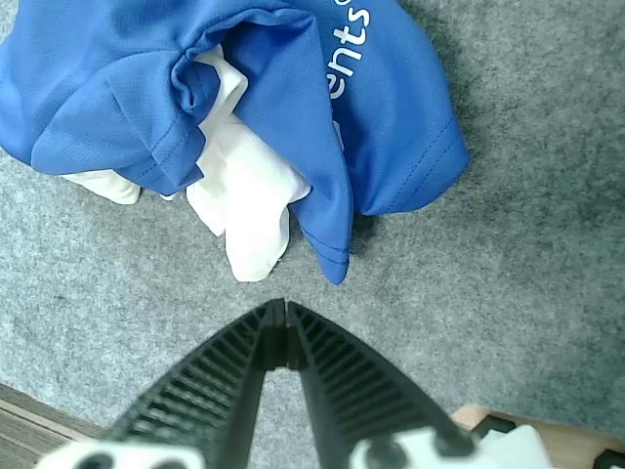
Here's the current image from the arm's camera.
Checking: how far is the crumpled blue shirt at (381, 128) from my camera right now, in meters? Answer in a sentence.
The crumpled blue shirt at (381, 128) lies at roughly 0.211 m from the camera.
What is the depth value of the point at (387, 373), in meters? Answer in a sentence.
From the viewpoint of this photo, the point at (387, 373) is 0.098 m away.
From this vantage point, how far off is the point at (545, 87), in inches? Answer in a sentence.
The camera is separated from the point at (545, 87) by 8.5 in.
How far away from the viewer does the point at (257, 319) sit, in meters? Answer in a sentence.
The point at (257, 319) sits 0.125 m from the camera.
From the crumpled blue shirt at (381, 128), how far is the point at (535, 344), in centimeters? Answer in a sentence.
Taking depth into account, the crumpled blue shirt at (381, 128) and the point at (535, 344) are 13.1 cm apart.
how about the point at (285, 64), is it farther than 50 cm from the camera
No
